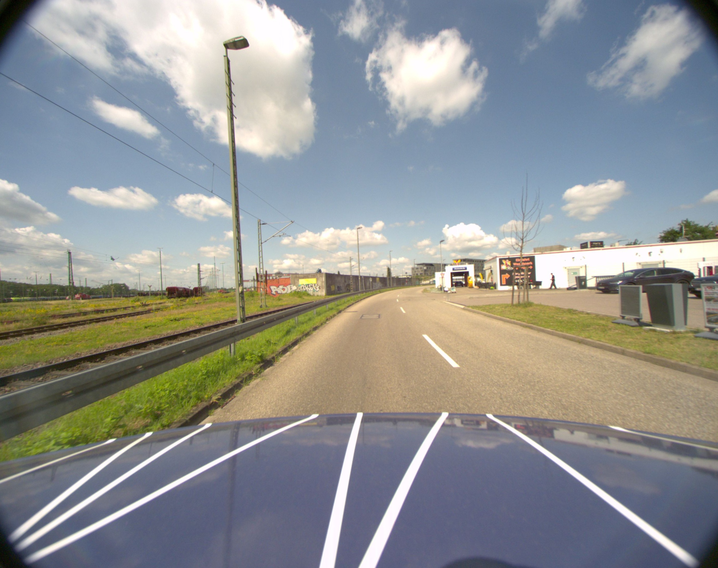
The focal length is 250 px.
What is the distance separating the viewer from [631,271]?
28.1 metres

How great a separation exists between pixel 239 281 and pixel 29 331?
56.5ft

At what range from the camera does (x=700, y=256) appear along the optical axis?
2624 centimetres

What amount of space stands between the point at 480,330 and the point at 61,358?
43.0ft

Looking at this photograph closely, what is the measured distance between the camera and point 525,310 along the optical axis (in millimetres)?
11713

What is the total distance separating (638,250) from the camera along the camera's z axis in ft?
91.3

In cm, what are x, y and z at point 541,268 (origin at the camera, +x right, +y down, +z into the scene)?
(2212, -219, 3085)

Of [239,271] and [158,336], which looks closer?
[239,271]

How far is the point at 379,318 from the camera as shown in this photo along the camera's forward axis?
42.0 ft

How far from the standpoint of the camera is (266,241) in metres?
21.5

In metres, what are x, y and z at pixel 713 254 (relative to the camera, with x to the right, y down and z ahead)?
(36.27, -3.35, 25.91)

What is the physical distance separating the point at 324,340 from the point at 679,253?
132 feet

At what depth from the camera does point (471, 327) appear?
9.49 m

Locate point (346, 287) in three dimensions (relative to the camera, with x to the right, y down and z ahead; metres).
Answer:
(-3.07, 0.09, 55.06)

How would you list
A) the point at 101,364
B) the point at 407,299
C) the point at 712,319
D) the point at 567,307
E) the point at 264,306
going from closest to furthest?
the point at 712,319
the point at 101,364
the point at 567,307
the point at 264,306
the point at 407,299

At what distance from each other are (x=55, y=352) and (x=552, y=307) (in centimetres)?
2130

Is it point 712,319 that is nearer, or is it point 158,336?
point 712,319

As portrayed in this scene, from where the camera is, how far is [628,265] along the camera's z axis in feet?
92.2

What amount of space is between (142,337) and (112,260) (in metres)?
28.5

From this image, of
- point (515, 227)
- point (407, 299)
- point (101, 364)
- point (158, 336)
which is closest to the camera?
point (101, 364)

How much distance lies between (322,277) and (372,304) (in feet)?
75.6

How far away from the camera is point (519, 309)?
12.0 meters

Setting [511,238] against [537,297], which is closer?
[511,238]
